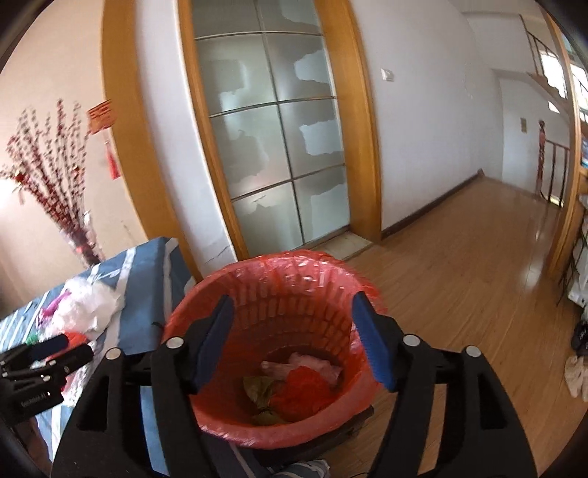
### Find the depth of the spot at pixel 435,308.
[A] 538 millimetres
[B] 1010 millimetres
[B]

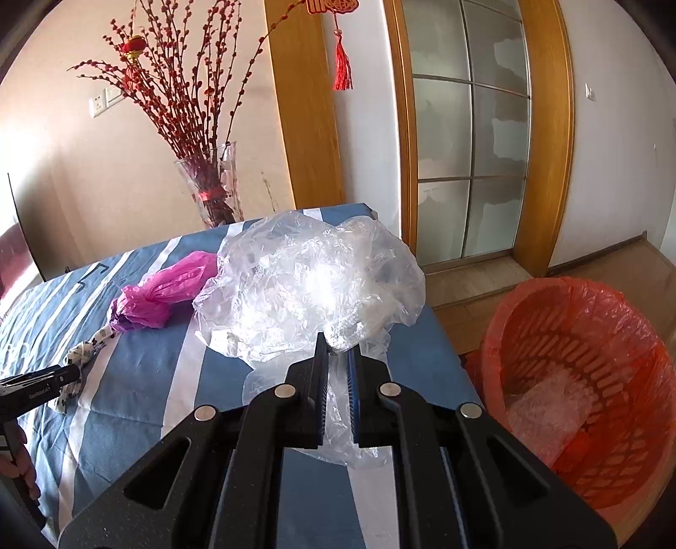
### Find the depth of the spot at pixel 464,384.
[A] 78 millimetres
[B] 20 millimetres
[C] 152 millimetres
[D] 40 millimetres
[C]

